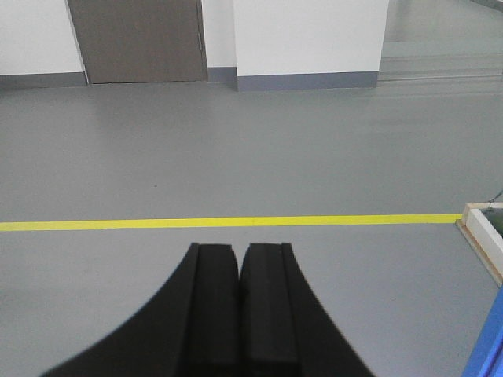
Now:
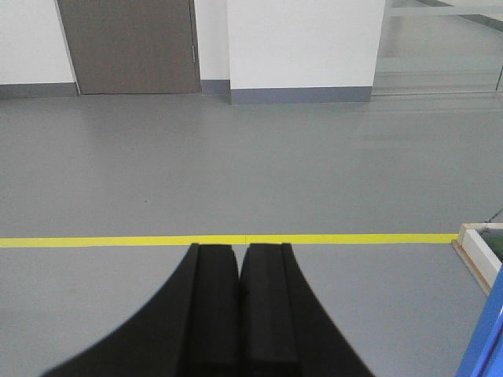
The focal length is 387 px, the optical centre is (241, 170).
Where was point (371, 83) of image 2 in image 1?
[377, 68]
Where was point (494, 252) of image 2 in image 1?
[498, 231]
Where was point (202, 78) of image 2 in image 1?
[208, 65]
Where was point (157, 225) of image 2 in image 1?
[166, 209]
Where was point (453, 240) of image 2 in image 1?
[457, 220]
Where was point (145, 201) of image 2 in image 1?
[155, 186]
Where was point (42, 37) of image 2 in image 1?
[50, 27]
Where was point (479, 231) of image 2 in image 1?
[483, 210]
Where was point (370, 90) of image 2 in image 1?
[376, 75]
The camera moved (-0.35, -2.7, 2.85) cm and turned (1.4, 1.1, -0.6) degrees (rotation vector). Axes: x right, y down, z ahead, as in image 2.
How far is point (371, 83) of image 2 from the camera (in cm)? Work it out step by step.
Match in image 1: (377, 68)
Lens distortion: small
Corrected for the turn = (377, 68) rotated by (-1.4, -1.1, 0.6) degrees = (369, 80)
Disparity in y = 80 − 83 = -3 px, too small to triangulate
Depth ≈ 258.8 cm
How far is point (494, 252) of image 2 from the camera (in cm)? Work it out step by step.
Match in image 1: (498, 231)
Lens distortion: small
Corrected for the turn = (498, 231) rotated by (-1.4, -1.1, 0.6) degrees = (488, 243)
Disparity in y = 243 − 252 = -9 px, too small to triangulate
Depth ≈ 127.1 cm
